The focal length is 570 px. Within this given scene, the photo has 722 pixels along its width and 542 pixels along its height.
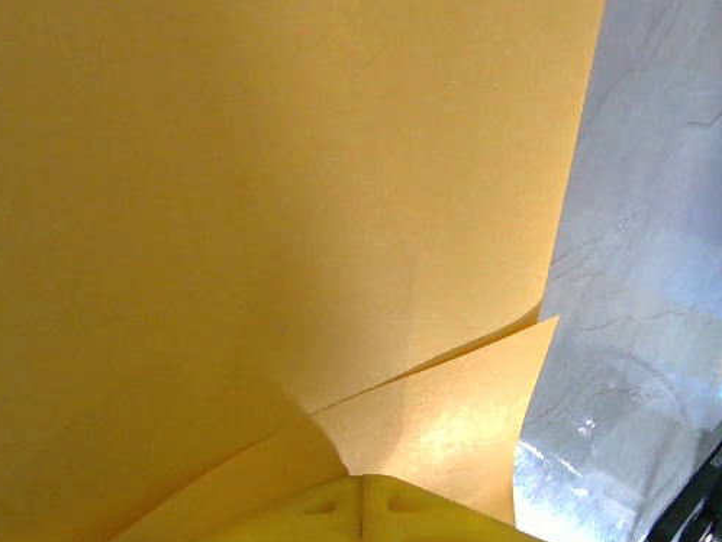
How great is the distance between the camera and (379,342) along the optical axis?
3.26 inches

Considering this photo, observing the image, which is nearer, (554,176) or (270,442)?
(270,442)

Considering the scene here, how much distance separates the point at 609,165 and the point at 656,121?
18 millimetres

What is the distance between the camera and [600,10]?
0.301 feet

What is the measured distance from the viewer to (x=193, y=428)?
0.213 ft

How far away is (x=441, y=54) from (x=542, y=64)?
2.3 cm

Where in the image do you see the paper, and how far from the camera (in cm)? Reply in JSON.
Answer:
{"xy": [232, 174], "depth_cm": 5.7}

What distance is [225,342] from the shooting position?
64 mm

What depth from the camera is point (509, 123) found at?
0.086 metres

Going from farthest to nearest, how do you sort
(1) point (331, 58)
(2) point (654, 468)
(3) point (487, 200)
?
(2) point (654, 468)
(3) point (487, 200)
(1) point (331, 58)

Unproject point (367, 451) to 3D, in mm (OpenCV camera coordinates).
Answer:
(1, 29, 90)

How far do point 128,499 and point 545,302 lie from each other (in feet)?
0.282

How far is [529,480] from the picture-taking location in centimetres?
14.9

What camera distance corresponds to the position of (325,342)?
7.5 centimetres

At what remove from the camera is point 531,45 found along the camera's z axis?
0.082 meters

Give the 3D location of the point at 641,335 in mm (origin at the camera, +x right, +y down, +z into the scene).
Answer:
(83, 19, 169)

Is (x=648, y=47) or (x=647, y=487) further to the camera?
(x=647, y=487)

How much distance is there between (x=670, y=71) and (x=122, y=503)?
125 mm
